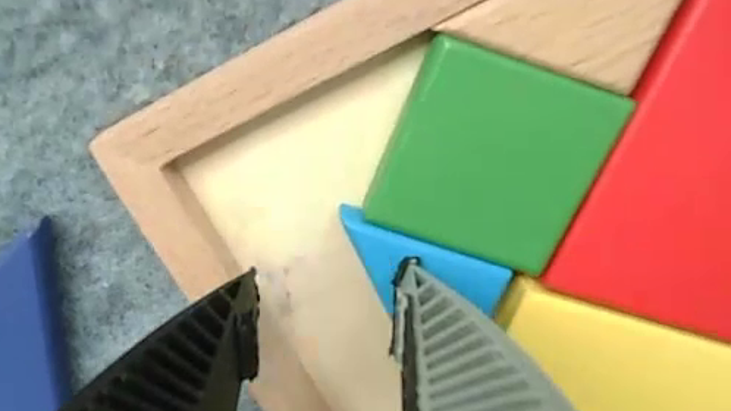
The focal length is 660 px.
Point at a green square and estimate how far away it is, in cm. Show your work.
Location: (493, 151)
Edge pixels: (397, 125), (588, 191)
Apparent span = sqrt((588 - 397)^2 + (191 - 125)^2) = 202 px
Physical span: about 3.5 cm
Depth = focal length * physical span / apparent span = 660 * 3.5 / 202 = 11.4 cm
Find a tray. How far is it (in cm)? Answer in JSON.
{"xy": [295, 69], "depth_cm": 11.0}
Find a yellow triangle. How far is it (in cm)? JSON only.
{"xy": [618, 357], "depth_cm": 12.6}
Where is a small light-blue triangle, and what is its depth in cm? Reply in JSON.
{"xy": [369, 241], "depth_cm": 12.3}
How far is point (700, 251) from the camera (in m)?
0.117
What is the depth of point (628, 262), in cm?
11.8
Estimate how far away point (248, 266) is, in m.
0.132
